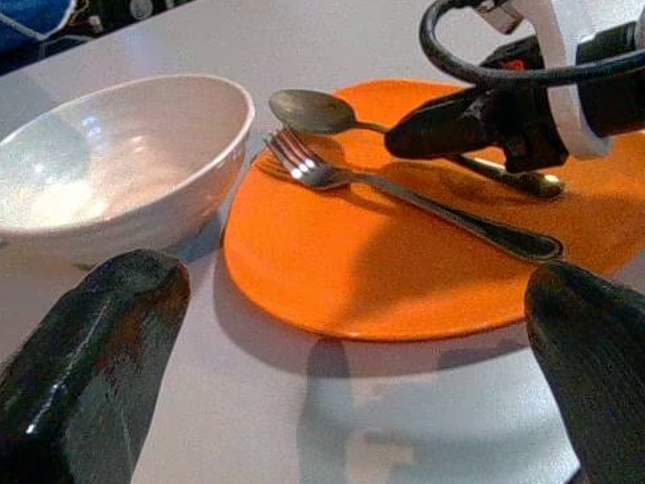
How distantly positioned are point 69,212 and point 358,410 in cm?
21.9

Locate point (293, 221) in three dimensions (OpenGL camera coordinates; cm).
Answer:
(-1.6, 1.1, -29.8)

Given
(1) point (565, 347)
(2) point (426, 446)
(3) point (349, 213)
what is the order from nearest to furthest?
(1) point (565, 347)
(2) point (426, 446)
(3) point (349, 213)

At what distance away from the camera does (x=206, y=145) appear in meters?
0.324

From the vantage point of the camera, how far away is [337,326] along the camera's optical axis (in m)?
0.235

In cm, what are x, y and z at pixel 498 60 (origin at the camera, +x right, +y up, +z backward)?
(8.1, 8.4, -25.1)

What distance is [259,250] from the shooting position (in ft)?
0.919

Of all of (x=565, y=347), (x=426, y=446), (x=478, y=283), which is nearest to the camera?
(x=565, y=347)

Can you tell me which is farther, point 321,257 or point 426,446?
point 321,257

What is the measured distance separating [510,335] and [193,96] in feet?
0.759

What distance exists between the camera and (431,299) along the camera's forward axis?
23.9cm

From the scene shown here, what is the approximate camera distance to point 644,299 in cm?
7.6

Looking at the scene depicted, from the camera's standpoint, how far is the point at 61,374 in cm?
6.1

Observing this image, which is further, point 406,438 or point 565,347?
point 406,438

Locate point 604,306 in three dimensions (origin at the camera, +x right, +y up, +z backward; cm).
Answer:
(4.0, -0.9, -7.7)

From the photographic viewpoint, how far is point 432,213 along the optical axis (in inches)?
10.98

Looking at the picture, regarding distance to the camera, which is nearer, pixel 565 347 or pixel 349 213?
pixel 565 347

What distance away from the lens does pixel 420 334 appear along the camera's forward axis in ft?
0.742

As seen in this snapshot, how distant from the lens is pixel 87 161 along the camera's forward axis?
13.68 inches

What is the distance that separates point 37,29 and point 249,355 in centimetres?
70.7

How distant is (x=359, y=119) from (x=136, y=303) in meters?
0.308

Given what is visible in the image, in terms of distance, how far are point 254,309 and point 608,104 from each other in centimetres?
17.8

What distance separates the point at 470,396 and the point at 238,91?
20.0 centimetres
